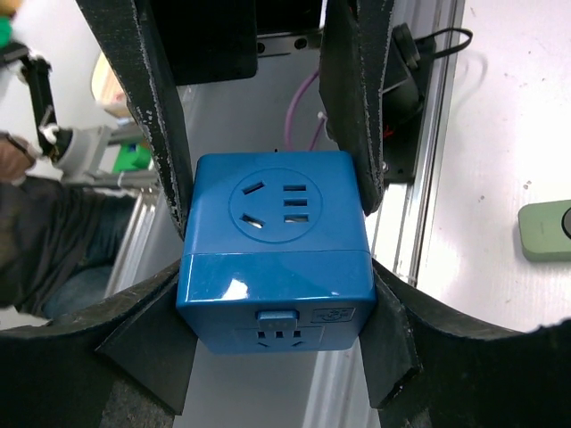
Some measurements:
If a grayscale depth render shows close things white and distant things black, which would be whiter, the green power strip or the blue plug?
The blue plug.

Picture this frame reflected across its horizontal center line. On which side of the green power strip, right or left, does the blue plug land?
Left.

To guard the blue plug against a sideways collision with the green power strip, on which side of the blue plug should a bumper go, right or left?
Right.

